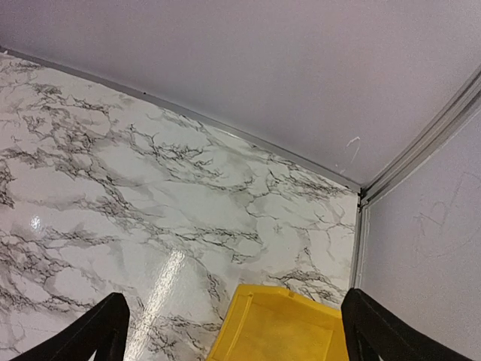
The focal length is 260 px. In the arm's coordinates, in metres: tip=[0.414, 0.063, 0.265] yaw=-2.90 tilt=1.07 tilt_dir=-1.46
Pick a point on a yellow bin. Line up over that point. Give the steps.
Yellow bin: at (273, 323)
Where the gripper would land: (189, 326)
Error right in the image: about 0.113 m
Error up in the image: about 0.005 m
Image right, in the arm's axes = (cos(yaw), sin(yaw)) = (cos(-2.90), sin(-2.90)) = (-0.971, -0.239)
Image up, in the arm's axes = (-sin(yaw), cos(yaw)) = (0.239, -0.971)
Move = error right * image right + error up * image up = 0.113 * (-0.971, -0.239) + 0.005 * (0.239, -0.971) = (-0.109, -0.032) m
Goal = tip + move = (0.414, 0.063) + (-0.109, -0.032) = (0.305, 0.031) m
Distance to move = sqrt((-0.109)^2 + (-0.032)^2) = 0.114 m
Lined up to begin with (within 0.02 m)? 0.114 >= 0.02, so no
